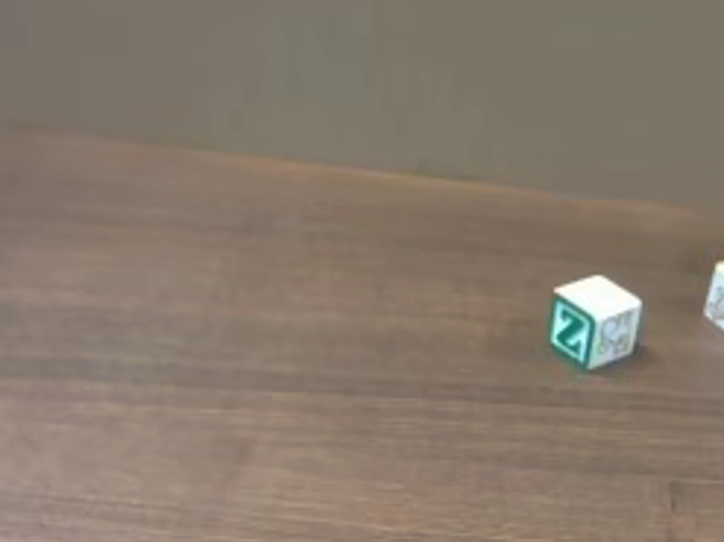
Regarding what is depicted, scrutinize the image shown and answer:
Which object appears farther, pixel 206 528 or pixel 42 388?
pixel 42 388

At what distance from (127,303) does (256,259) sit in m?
0.072

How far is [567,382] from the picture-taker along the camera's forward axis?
42.0 cm

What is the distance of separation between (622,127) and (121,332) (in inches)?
12.70

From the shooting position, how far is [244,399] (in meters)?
0.404

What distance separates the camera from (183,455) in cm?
37.1

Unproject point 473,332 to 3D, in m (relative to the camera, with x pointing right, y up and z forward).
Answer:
(0.054, -0.029, 0.456)

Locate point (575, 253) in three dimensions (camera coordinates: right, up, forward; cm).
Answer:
(12.2, 1.1, 53.5)

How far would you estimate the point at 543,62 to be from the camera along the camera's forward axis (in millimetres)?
577

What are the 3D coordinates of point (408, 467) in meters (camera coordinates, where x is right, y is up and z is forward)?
(0.018, -0.076, 0.366)

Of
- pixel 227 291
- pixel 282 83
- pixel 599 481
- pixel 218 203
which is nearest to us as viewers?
pixel 599 481

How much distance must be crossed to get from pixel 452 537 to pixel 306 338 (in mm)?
143

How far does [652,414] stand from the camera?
400 millimetres

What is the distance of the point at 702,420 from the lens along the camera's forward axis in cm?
39.6

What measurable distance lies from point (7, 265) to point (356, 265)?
165 mm

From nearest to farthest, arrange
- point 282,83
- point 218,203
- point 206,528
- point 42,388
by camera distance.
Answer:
point 206,528, point 42,388, point 218,203, point 282,83

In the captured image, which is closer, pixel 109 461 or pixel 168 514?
pixel 168 514

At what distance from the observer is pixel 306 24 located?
1.939 ft

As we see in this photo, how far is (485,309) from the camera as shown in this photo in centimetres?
47.4

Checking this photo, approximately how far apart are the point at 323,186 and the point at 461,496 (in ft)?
0.949

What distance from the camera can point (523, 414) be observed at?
0.398 m

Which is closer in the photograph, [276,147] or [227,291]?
[227,291]

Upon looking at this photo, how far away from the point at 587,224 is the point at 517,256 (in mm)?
67
